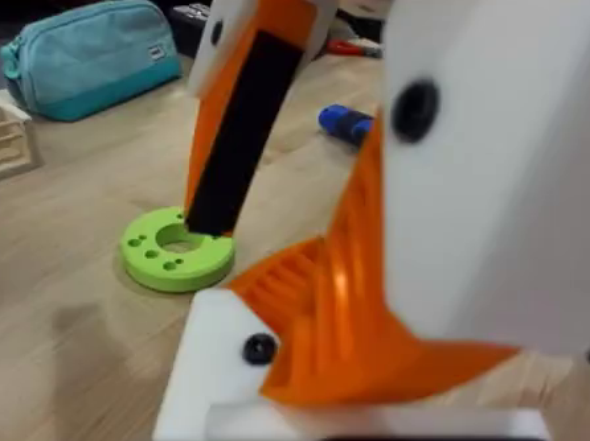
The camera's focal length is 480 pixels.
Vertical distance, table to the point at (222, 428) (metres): 0.188
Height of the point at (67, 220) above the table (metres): 0.000
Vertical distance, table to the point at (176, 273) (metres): 0.020
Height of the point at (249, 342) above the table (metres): 0.182
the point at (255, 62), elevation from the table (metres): 0.223
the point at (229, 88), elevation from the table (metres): 0.213
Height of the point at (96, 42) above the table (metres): 0.069
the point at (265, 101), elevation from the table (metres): 0.210
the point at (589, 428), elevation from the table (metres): 0.000
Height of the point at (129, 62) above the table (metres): 0.041
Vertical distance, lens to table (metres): 0.280
